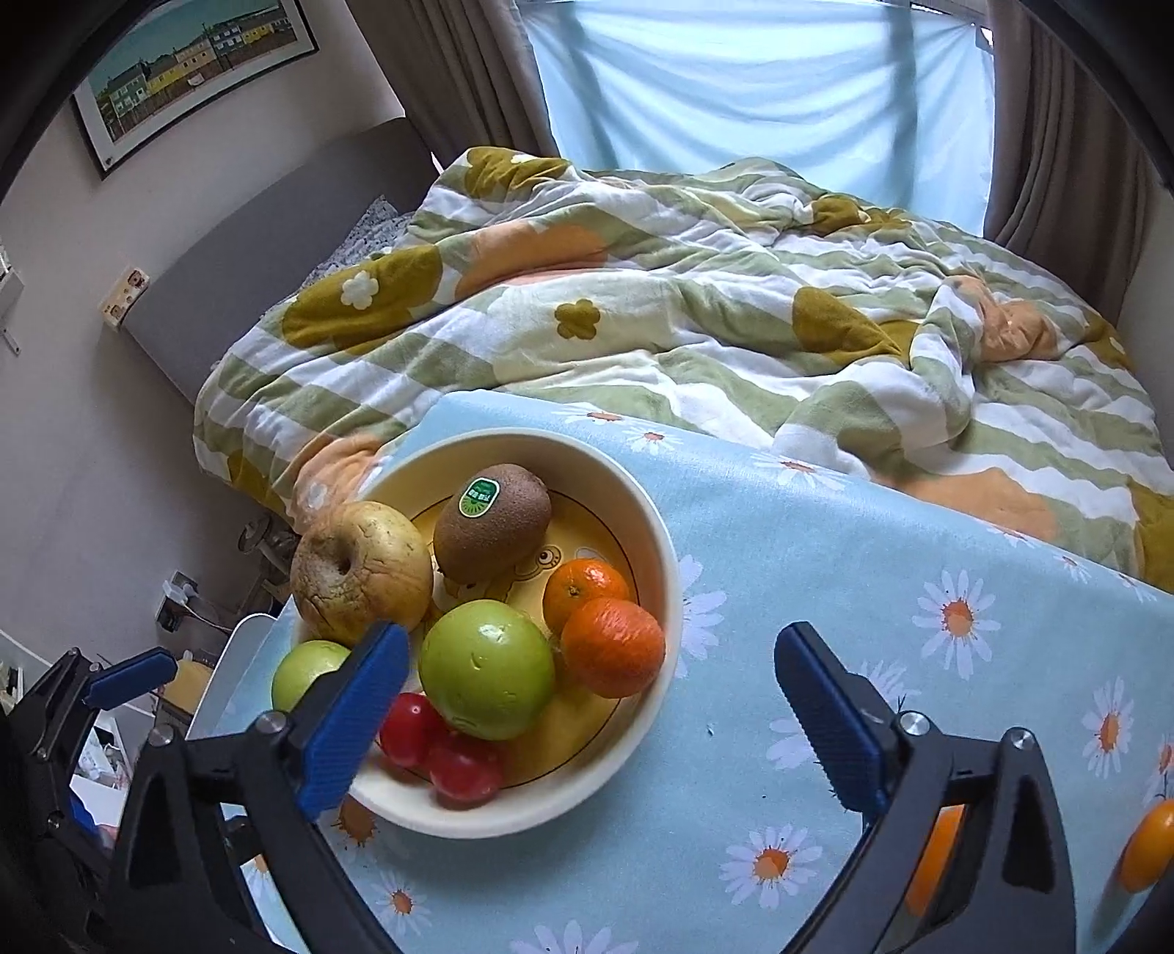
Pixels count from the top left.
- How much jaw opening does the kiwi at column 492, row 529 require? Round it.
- ~4 cm
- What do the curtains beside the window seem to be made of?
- They seem to be made of fabric.
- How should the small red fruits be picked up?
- Grip them gently, since squeezing too hard could crush them.
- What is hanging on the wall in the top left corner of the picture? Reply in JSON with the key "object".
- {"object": "framed picture"}
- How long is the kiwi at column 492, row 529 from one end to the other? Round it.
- ~7 cm
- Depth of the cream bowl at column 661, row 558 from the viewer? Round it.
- ~18 cm
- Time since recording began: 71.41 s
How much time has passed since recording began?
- 71.41 seconds have passed since recording began.
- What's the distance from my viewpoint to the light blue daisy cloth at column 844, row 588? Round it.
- ~18 cm
